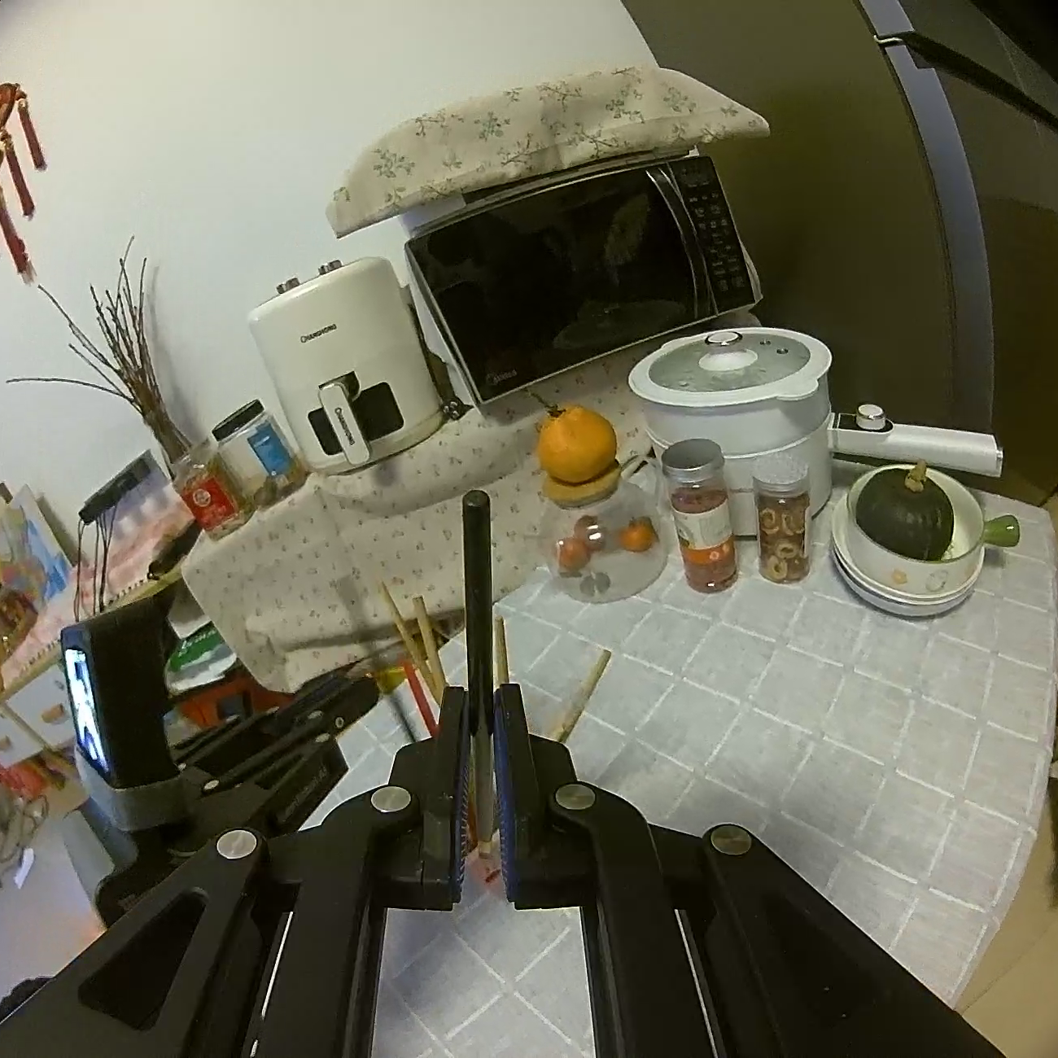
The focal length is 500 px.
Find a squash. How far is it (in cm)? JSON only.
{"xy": [578, 442], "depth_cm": 45.4}
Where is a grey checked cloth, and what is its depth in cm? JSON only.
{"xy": [885, 751], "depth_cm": 27.2}
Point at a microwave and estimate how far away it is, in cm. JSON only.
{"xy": [546, 277], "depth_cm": 54.4}
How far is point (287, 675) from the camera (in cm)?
84.8
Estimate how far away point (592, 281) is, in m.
0.551
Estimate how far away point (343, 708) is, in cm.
23.4
